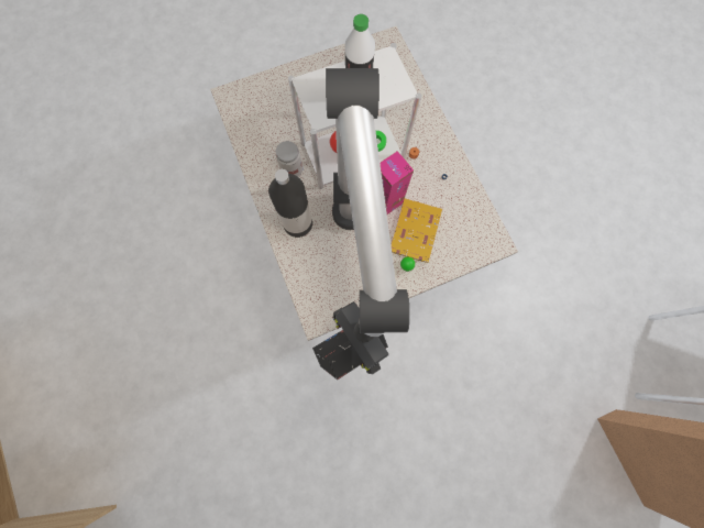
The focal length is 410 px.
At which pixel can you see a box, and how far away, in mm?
(395, 179), 1010 mm

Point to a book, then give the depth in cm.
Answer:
(416, 230), 119.3 cm

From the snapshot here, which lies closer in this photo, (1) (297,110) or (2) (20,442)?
(1) (297,110)

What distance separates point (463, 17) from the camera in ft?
7.843

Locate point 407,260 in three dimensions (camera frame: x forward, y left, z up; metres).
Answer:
(1.142, -0.155, 0.011)

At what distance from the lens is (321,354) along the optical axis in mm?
966

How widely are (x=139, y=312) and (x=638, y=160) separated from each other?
2663 mm

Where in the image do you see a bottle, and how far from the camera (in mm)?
[290,204], 969 mm

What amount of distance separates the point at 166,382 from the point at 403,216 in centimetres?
137.4

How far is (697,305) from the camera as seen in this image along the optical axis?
1.981 metres

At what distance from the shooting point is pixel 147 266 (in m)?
1.995

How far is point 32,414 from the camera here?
1.821m

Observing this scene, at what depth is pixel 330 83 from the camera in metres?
0.652

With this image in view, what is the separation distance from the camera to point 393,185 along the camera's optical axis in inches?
39.89

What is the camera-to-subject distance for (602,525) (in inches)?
68.45

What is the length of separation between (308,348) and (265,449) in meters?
0.471

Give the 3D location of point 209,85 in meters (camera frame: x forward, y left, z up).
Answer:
(2.255, 0.786, 0.987)

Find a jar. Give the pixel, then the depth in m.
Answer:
(289,157), 1.138 m

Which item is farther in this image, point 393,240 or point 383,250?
point 393,240

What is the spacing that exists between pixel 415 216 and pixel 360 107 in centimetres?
57.5

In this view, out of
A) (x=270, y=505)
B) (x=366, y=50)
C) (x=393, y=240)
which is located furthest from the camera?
(x=270, y=505)
